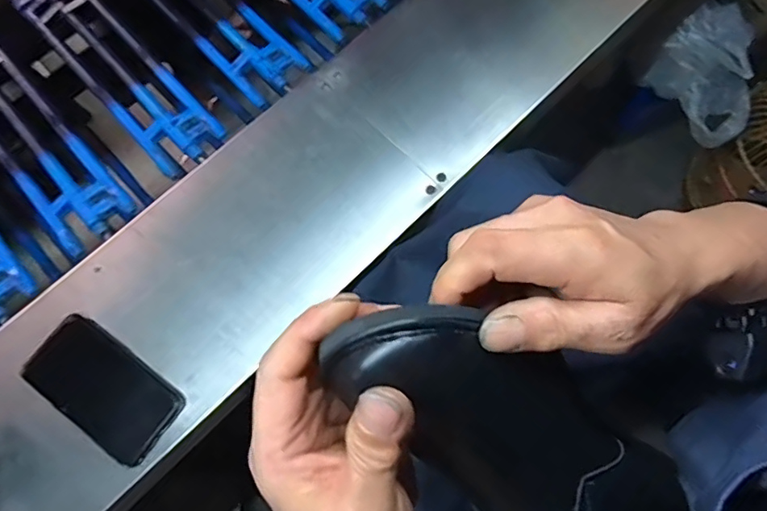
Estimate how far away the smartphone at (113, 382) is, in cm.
54.2
